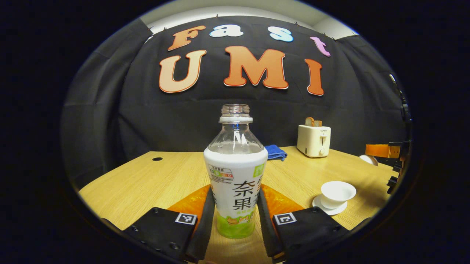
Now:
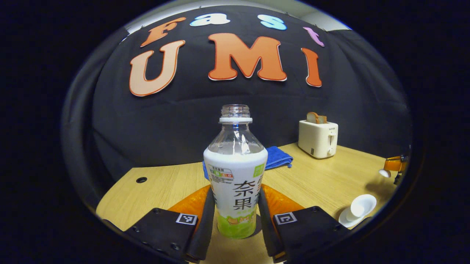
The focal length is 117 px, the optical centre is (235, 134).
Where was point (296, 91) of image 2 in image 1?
[297, 99]
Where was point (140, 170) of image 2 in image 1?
[157, 153]
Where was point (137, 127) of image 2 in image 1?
[159, 117]
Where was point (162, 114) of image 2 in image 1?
[183, 108]
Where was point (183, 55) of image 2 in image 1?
[205, 63]
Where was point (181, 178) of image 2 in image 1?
[190, 161]
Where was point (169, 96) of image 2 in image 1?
[190, 95]
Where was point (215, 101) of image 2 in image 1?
[227, 102]
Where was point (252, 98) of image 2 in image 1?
[257, 102]
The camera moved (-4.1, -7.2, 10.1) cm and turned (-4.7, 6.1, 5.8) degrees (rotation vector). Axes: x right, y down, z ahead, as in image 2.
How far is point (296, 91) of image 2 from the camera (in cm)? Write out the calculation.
In image 1: (297, 99)
Lens distortion: too large to triangulate
Depth ~ 53.3 cm
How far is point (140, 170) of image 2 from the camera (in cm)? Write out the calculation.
In image 1: (157, 153)
Lens distortion: too large to triangulate
Depth ~ 44.4 cm
